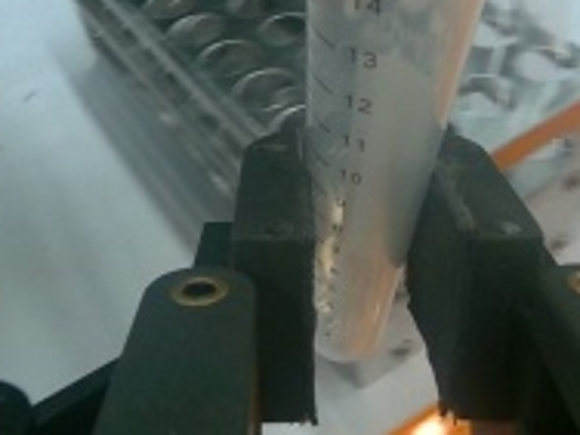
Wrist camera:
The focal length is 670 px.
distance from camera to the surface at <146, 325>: 68 millimeters
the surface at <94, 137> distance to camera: 318 millimeters
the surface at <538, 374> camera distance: 73 millimeters
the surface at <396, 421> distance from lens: 206 millimeters
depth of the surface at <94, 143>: 315 millimeters
